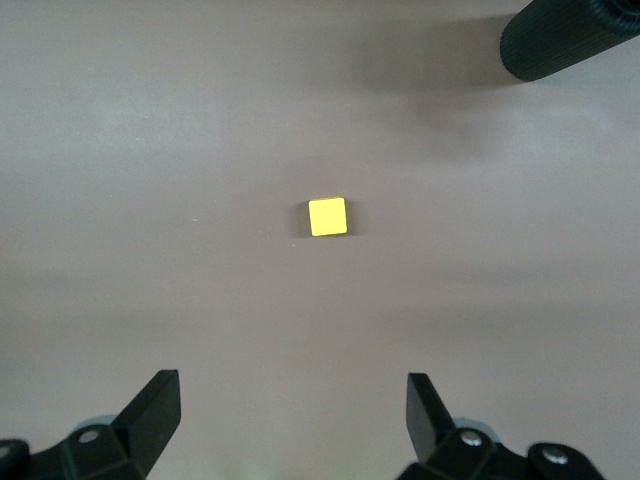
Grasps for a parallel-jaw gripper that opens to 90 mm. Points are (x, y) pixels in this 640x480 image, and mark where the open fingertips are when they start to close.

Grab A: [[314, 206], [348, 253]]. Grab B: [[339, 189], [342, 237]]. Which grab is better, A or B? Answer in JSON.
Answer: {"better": "B", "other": "finger_hits_object"}

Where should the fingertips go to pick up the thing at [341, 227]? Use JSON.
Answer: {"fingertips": [[304, 217], [351, 212]]}

